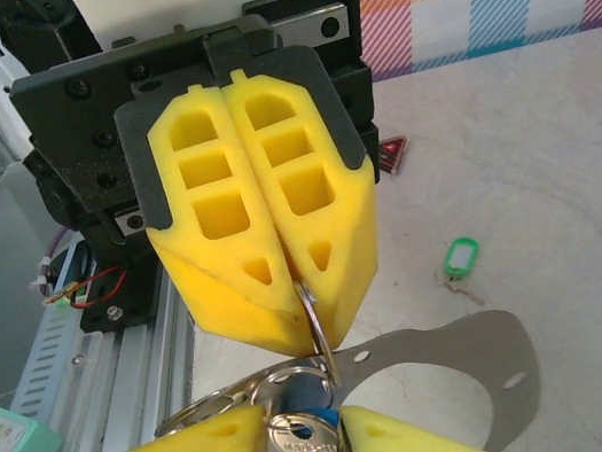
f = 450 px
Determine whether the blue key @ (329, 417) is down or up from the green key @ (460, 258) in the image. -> Down.
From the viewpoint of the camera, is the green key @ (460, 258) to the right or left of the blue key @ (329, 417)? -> Right.
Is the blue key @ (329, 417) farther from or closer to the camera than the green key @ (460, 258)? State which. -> Closer.
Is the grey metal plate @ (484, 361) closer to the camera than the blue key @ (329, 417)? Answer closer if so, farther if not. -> Farther.
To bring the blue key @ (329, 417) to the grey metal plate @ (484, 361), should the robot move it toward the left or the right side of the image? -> Right.
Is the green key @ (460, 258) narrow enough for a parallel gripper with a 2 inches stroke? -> Yep.
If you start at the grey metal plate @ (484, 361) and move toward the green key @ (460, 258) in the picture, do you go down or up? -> Up.
